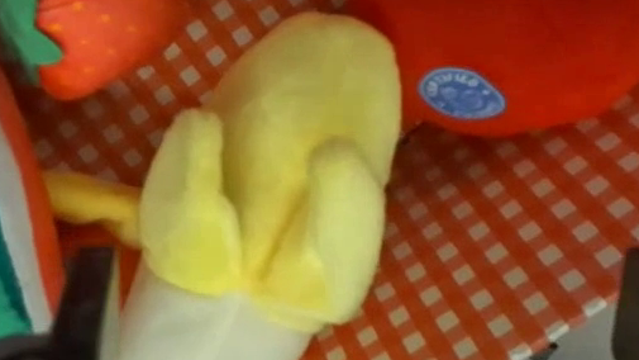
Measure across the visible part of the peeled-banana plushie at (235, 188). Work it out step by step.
Actual size: about 6.3 cm
Edge pixels: (183, 111), (326, 324)
Apparent size = sqrt((326 - 183)^2 + (324 - 111)^2) = 257 px
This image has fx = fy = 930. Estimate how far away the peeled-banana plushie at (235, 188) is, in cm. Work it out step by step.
Distance = focal length * actual size / apparent size = 930 * 6.3 / 257 = 22.8 cm
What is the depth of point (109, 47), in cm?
25.3
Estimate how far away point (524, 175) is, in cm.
26.8
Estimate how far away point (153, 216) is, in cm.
23.3
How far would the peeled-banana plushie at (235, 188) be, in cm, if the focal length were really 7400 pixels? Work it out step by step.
Distance = focal length * actual size / apparent size = 7400 * 6.3 / 257 = 181.4 cm
